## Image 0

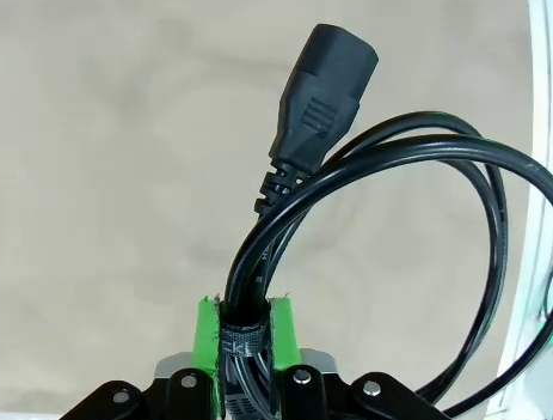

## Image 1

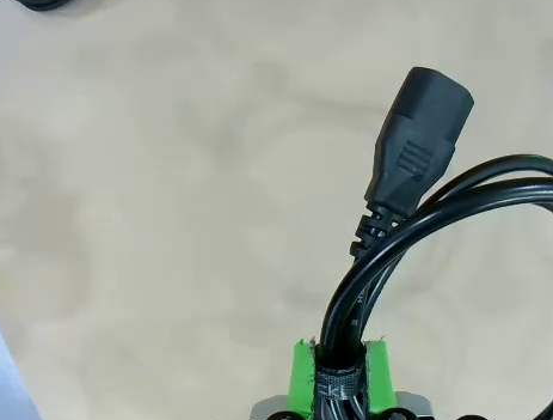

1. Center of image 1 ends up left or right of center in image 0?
left
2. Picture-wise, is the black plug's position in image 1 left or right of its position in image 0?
right
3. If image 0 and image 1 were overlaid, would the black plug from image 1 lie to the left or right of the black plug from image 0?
right
